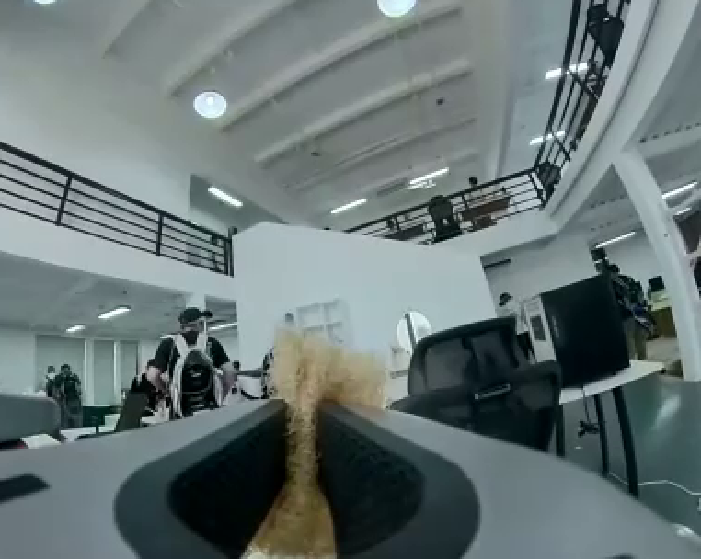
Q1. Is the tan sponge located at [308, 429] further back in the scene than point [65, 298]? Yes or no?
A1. no

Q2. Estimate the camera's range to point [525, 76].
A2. 376.2 centimetres

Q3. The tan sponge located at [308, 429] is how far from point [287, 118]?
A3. 598.8 centimetres

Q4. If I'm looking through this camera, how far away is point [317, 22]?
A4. 333.7 centimetres

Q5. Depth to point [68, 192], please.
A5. 220.8 centimetres

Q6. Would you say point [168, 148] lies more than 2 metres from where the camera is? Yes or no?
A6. yes

